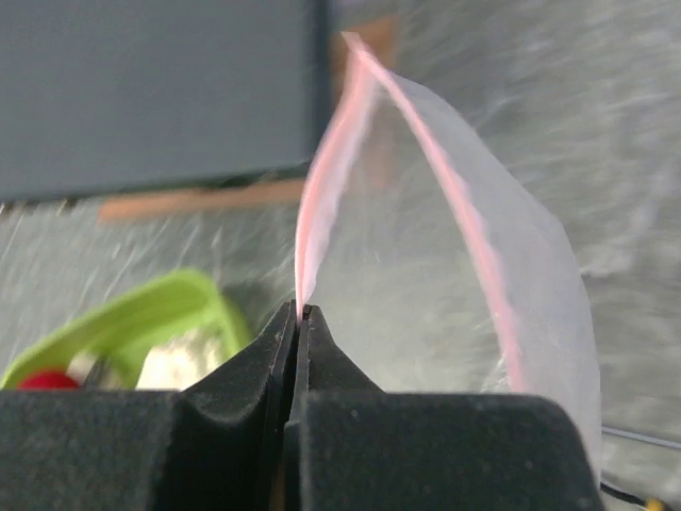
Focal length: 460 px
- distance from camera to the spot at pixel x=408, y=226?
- ~47.4 centimeters.
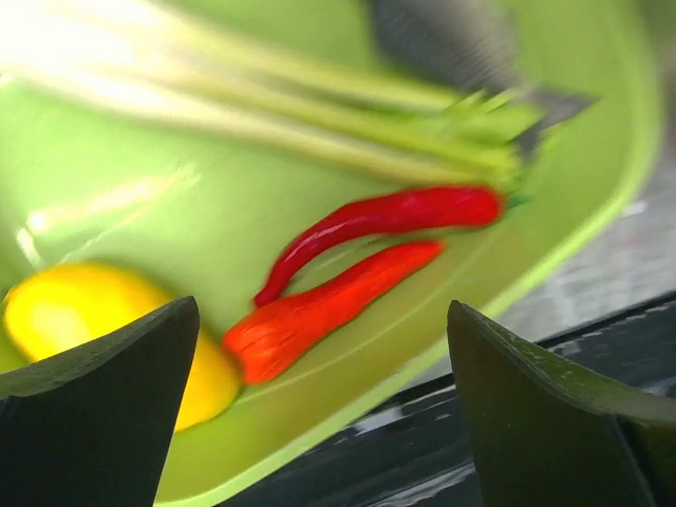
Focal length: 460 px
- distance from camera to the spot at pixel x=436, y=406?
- ~31.7 centimeters.
